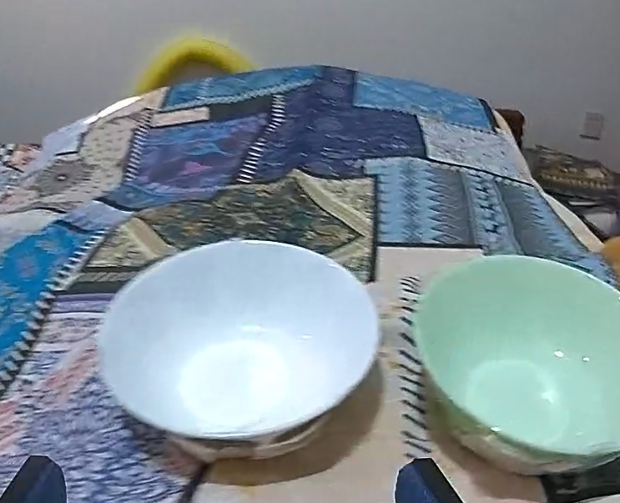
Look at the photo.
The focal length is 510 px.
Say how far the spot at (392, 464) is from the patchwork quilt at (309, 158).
37.4 centimeters.
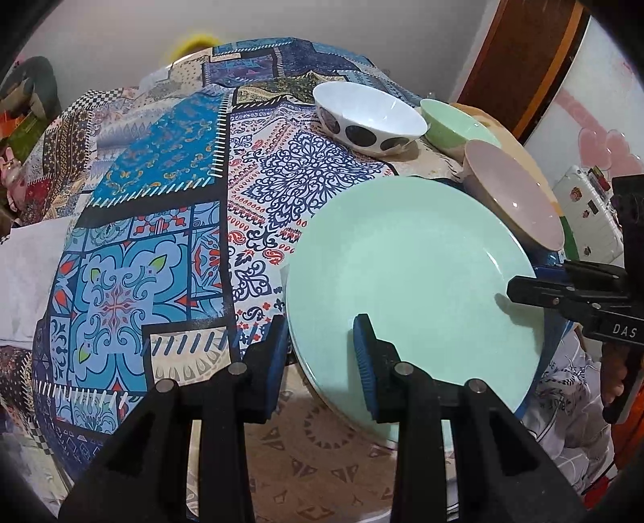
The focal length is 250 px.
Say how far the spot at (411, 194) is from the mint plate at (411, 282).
7.1 centimeters.
